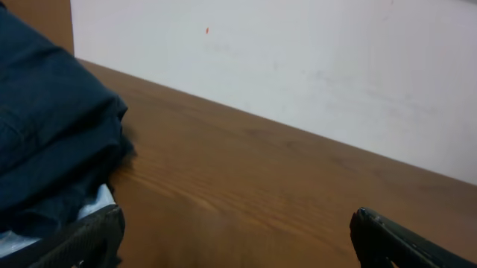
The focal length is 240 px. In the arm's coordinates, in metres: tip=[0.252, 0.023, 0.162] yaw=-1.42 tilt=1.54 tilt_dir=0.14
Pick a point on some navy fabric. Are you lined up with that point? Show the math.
Navy fabric: pixel (65, 146)
Where the gripper would land, going straight down: below the image
Error right in the image ≈ -0.156 m
Error up in the image ≈ 0.138 m
Image right, in the arm's axes = (cos(yaw), sin(yaw)) = (cos(-1.42), sin(-1.42)) = (0.150, -0.989)
Image up, in the arm's axes = (-sin(yaw), cos(yaw)) = (0.989, 0.150)
Move = error right * image right + error up * image up = -0.156 * (0.150, -0.989) + 0.138 * (0.989, 0.150) = (0.113, 0.175) m
Goal = tip + move = (0.252, 0.023) + (0.113, 0.175) = (0.365, 0.198) m
Distance to move = sqrt(0.113^2 + 0.175^2) = 0.208 m
Lined up (within 0.02 m)? 0.208 >= 0.02, so no
